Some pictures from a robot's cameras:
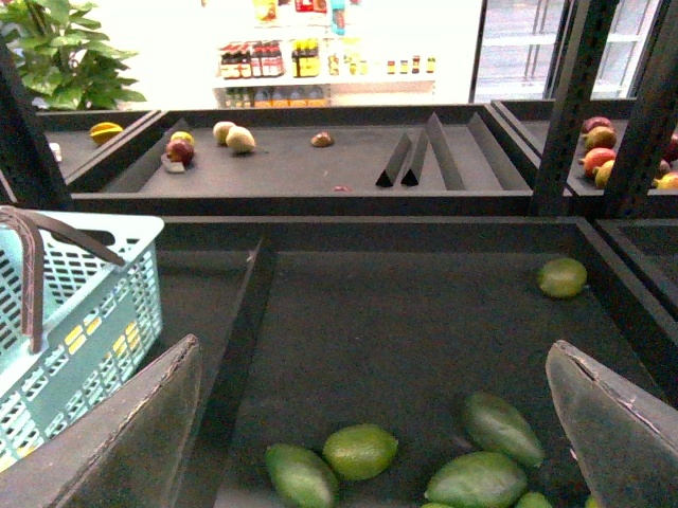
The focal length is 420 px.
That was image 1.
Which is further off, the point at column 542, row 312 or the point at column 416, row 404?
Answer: point at column 542, row 312
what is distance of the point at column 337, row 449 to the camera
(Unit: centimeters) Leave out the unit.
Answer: 46.8
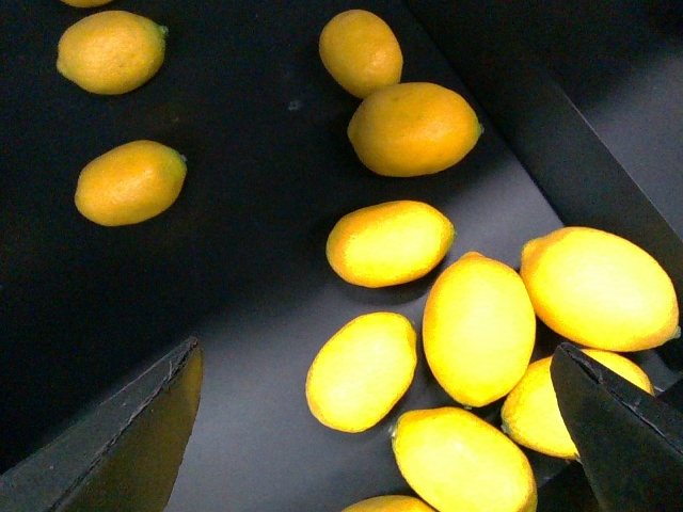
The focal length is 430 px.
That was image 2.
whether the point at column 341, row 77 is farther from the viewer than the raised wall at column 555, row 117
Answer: Yes
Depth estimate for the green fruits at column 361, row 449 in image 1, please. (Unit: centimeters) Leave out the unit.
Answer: 46.5
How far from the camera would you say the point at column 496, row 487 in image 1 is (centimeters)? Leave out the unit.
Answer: 41.4
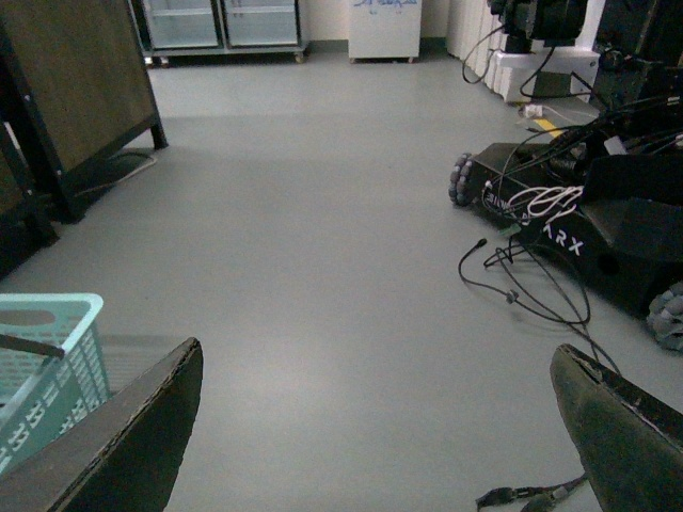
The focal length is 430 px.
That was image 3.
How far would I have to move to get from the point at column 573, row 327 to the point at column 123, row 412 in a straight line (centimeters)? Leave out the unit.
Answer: 87.3
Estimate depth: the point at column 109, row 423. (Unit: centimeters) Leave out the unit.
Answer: 7.1
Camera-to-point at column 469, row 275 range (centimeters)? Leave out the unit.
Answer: 95.7
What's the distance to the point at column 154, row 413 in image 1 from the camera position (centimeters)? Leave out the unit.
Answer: 7.7
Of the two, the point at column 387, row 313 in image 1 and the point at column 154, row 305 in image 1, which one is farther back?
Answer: point at column 387, row 313 in image 1
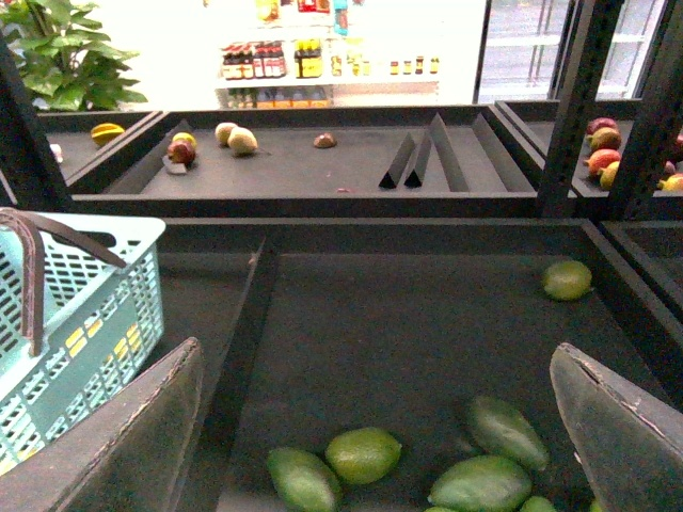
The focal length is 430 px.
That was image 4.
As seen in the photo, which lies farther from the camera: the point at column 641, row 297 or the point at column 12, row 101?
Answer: point at column 12, row 101
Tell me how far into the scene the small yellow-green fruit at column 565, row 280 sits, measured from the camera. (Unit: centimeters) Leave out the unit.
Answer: 71.6
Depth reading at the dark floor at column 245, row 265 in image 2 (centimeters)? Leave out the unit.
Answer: 32.3
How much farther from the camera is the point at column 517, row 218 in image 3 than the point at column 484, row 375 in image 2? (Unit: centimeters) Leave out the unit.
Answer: 77.0
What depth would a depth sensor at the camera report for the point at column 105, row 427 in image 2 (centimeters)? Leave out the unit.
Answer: 6.9
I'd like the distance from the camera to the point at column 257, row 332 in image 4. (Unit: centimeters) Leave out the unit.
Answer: 67.7
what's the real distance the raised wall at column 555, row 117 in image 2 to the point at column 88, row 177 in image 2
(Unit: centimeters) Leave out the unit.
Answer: 32.6
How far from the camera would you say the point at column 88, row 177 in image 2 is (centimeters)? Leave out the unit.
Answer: 31.0
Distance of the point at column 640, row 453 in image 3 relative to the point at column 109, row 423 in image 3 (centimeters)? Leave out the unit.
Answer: 9.2
